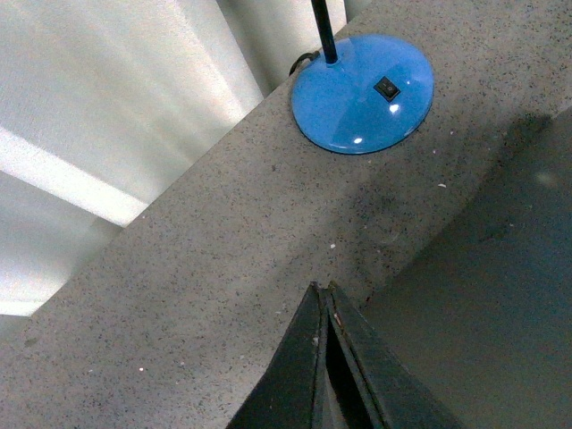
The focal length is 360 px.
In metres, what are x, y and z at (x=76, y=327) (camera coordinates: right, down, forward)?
(-0.209, 0.108, 0.354)

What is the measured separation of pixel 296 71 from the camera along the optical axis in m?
0.388

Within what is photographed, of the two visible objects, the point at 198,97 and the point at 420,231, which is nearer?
the point at 420,231

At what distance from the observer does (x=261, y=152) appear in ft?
1.203

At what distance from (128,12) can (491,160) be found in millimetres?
306

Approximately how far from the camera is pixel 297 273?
12.14 inches

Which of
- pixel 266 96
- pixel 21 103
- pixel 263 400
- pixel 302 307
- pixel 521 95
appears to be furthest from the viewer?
pixel 266 96

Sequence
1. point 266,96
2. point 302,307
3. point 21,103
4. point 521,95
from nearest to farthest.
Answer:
1. point 302,307
2. point 21,103
3. point 521,95
4. point 266,96

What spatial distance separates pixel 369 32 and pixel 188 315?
0.343 meters

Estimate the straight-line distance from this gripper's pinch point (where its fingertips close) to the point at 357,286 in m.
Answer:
0.197

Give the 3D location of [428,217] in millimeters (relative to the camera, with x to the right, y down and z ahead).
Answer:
(118, -2, 293)

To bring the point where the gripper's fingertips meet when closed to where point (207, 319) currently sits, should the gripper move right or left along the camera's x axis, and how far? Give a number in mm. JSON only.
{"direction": "left", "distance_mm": 78}

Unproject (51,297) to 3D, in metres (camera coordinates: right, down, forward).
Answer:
(-0.254, 0.084, 0.383)

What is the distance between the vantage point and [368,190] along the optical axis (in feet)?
1.042

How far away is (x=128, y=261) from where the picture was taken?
0.365 metres

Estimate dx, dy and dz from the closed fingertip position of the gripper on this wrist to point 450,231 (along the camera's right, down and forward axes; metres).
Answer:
(0.123, -0.012, 0.182)

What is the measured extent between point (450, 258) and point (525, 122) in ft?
0.444

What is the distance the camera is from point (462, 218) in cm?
28.5

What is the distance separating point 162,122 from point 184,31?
3.67 inches

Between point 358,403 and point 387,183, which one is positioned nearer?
point 358,403

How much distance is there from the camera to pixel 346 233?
12.17 inches

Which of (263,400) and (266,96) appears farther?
(266,96)

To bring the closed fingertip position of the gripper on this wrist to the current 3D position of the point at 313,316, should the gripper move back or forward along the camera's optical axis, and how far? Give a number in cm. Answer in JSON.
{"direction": "back", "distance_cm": 2.0}

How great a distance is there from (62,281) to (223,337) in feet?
0.684

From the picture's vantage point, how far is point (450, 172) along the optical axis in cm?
30.1

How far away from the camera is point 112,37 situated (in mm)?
268

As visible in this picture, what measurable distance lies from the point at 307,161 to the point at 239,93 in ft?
0.347
